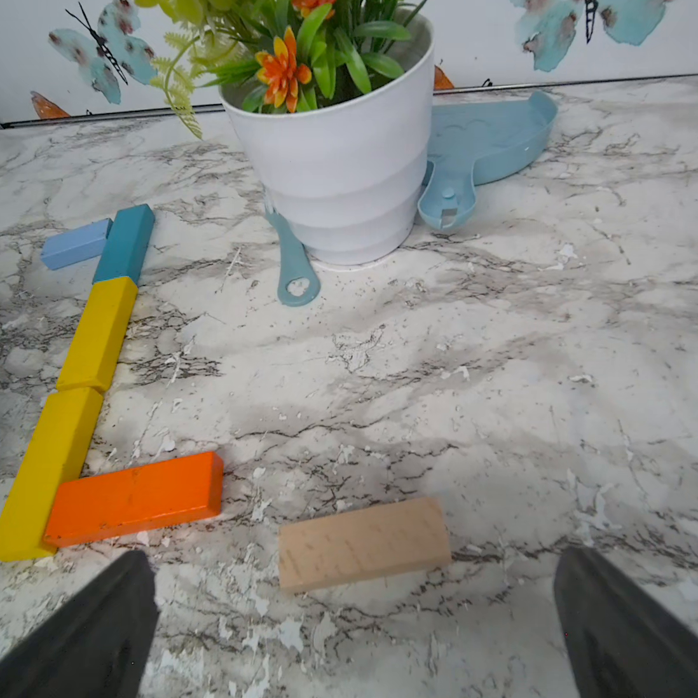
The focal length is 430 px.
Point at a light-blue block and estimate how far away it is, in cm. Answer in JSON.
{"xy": [74, 245], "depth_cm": 36.8}
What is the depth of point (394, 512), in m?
0.19
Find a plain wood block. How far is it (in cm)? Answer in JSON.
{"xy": [388, 539], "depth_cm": 18.7}
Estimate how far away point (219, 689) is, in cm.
17.9
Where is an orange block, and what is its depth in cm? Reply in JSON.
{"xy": [163, 494], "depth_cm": 21.9}
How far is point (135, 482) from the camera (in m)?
0.23
